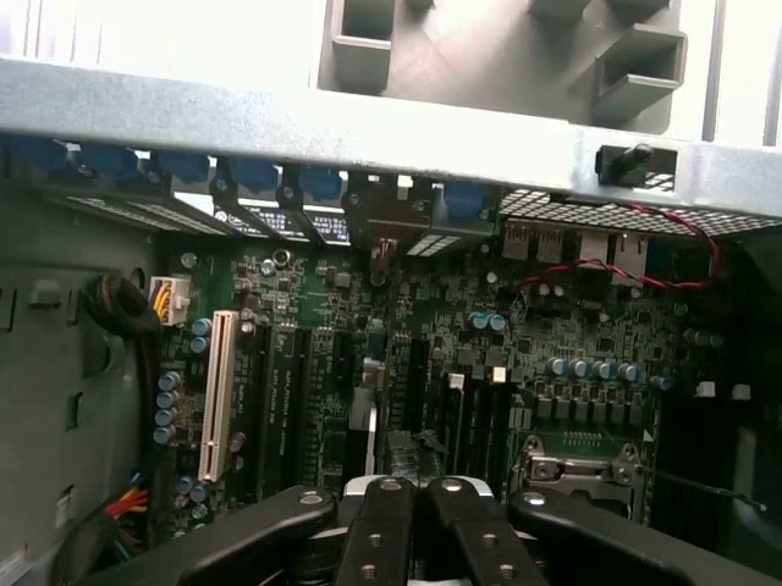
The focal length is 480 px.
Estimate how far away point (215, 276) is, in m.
0.254
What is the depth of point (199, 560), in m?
0.078
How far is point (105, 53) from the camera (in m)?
0.268
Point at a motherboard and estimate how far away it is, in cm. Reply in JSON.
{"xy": [319, 371], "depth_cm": 25.7}
